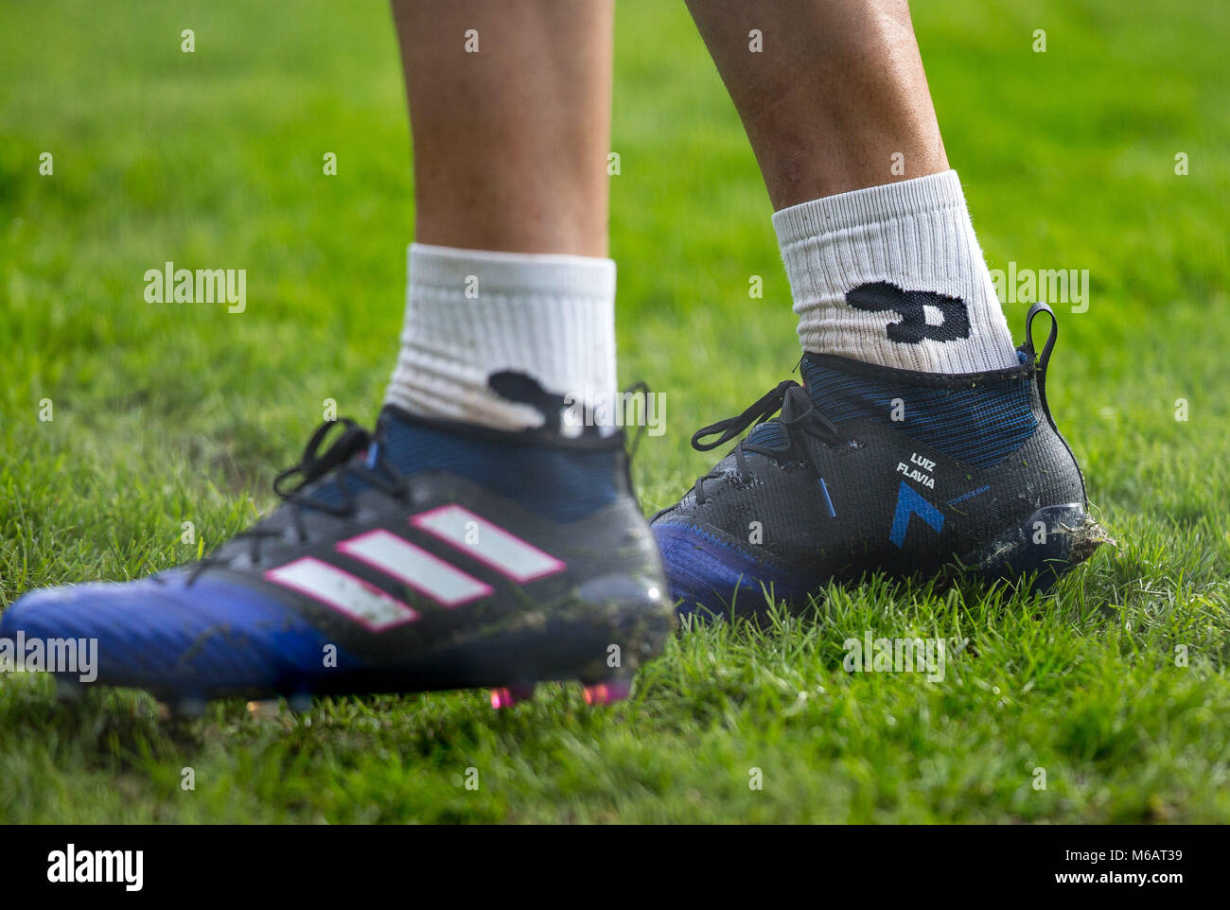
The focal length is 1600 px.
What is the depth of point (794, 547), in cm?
76.4
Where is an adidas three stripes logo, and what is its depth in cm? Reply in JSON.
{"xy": [414, 567], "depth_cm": 65.1}
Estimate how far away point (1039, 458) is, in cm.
76.0
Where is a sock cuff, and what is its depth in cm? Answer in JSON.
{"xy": [513, 273], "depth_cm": 64.1}
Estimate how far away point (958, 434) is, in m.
0.750
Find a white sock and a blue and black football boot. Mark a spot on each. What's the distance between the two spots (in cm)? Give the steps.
White sock: pixel (893, 267), depth ≈ 75.4 cm
Blue and black football boot: pixel (882, 484), depth ≈ 75.4 cm
Difference across the image ≈ 10.2 cm
Depth difference = 75.4 - 75.4 = 0.0 cm
Distance = sqrt(difference across the image^2 + depth difference^2) = sqrt(10.2^2 + 0.0^2) = 10.2 cm
